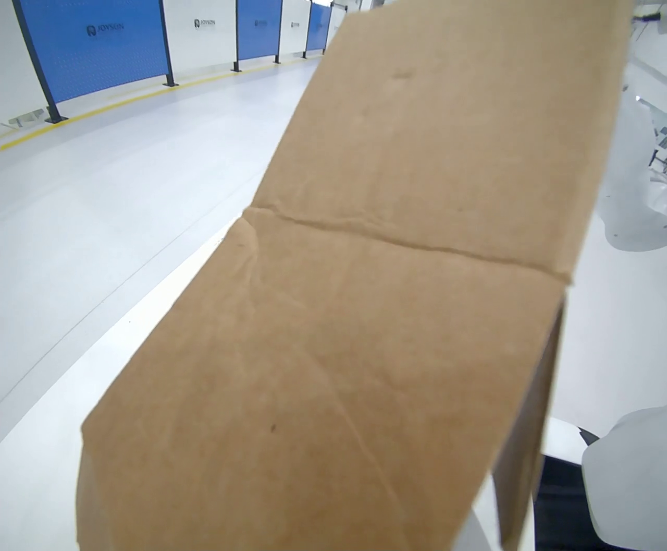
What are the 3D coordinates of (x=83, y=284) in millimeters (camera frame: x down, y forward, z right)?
(12, 1109, -1134)

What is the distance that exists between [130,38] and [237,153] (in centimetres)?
181.9

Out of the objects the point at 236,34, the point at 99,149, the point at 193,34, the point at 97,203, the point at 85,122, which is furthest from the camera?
the point at 236,34

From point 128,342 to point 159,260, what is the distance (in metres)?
1.16

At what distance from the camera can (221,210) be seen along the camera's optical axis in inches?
65.01

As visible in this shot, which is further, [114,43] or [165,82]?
[165,82]

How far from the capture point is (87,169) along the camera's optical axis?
164.7 cm

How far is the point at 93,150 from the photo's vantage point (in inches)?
70.88

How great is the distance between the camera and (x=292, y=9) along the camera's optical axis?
4162mm

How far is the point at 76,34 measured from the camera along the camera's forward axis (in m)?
1.82

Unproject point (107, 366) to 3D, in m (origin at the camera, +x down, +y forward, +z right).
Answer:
(0.104, 0.293, -0.269)

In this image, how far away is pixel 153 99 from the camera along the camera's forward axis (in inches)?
103.21

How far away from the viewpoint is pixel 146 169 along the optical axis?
1771mm

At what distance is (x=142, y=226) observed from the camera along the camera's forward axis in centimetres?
141.4

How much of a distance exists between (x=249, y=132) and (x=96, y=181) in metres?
1.47

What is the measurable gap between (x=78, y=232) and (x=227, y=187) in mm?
938

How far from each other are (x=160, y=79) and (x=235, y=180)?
239.5cm

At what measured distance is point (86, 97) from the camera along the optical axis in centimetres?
224.9

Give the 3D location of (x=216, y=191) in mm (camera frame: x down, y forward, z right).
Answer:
(-651, 1770, -777)

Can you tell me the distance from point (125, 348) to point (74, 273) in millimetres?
1264

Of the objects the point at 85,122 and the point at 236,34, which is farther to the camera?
the point at 236,34

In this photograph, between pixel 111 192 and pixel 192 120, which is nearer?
pixel 111 192

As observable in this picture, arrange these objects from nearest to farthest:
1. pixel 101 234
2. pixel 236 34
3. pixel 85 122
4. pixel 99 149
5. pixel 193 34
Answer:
pixel 101 234 → pixel 99 149 → pixel 85 122 → pixel 193 34 → pixel 236 34
